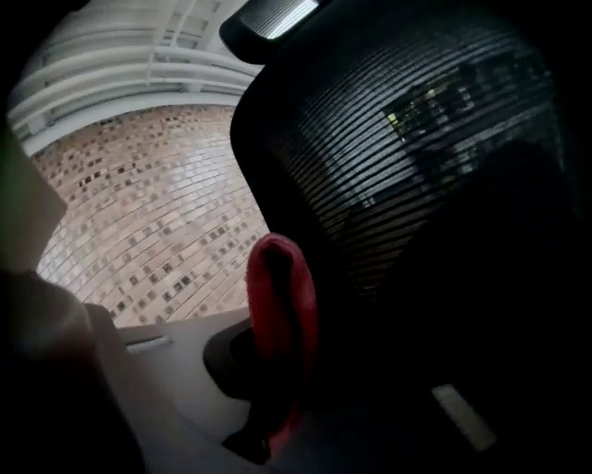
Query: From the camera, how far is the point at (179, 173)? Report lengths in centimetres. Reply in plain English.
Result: It's roughly 75.7 centimetres from the lens.
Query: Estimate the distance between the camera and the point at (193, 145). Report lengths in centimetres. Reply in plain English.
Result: I'd estimate 87.1 centimetres.
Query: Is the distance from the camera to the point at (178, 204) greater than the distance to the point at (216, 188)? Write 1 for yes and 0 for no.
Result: 0
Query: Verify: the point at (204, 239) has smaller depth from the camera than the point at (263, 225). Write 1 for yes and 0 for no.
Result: 1
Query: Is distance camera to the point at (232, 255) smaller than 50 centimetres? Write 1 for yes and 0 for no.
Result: 0
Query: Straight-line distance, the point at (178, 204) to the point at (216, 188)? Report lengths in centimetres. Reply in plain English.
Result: Approximately 30.9 centimetres.
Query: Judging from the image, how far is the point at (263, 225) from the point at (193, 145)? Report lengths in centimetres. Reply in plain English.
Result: They're about 89.8 centimetres apart.
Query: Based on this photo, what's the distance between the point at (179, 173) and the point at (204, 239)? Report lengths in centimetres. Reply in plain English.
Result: Around 51.3 centimetres, point to point.
